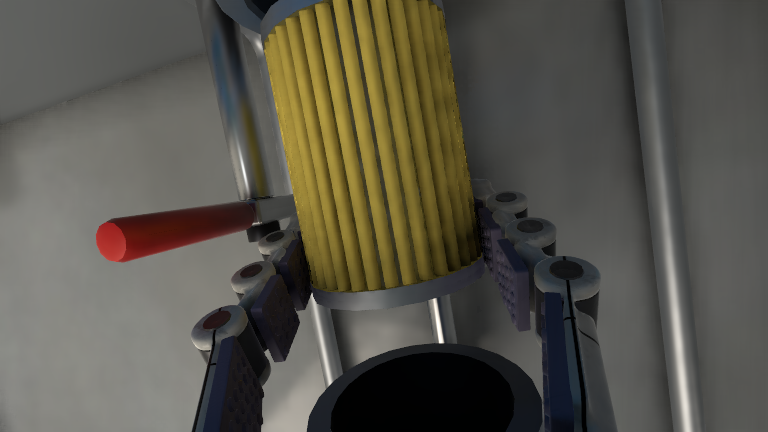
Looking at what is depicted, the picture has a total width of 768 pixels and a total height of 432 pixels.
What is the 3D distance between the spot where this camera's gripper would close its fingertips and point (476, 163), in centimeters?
12.1

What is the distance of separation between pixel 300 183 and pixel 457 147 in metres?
0.06

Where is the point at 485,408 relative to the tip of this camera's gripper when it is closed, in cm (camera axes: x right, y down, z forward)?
(4.8, 9.0, 2.3)

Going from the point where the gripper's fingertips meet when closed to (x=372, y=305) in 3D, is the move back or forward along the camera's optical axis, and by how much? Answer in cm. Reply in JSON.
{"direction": "back", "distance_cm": 4.1}

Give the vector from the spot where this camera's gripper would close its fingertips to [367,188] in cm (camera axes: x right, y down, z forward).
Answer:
(-0.9, -1.5, -4.5)

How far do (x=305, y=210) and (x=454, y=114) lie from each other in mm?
62

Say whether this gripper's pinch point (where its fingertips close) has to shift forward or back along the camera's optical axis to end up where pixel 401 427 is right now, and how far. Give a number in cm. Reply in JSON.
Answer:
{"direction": "forward", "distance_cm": 3.9}

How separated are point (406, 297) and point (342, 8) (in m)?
0.09

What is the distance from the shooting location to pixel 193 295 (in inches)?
12.99

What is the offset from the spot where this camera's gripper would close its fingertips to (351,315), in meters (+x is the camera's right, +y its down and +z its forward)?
(-0.031, 0.076, 0.137)

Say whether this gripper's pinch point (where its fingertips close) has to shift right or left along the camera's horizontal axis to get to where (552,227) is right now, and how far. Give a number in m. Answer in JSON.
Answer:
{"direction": "right", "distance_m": 0.048}

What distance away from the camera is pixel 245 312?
0.10 m

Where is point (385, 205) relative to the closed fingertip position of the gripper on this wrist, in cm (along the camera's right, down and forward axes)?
(-0.3, -1.0, -4.1)

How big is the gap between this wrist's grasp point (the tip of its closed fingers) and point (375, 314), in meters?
0.15

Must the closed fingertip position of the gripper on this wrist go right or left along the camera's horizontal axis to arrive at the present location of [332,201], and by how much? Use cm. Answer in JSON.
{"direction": "left", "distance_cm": 2.0}

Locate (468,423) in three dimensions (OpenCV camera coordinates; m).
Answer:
(0.045, 0.110, 0.183)

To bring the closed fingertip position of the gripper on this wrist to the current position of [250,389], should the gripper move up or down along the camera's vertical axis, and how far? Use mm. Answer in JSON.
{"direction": "down", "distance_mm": 38}

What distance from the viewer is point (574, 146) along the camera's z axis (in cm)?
22.6

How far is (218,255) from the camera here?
0.32 m

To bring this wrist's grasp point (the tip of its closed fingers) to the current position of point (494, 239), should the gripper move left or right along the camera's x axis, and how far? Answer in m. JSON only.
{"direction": "right", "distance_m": 0.033}
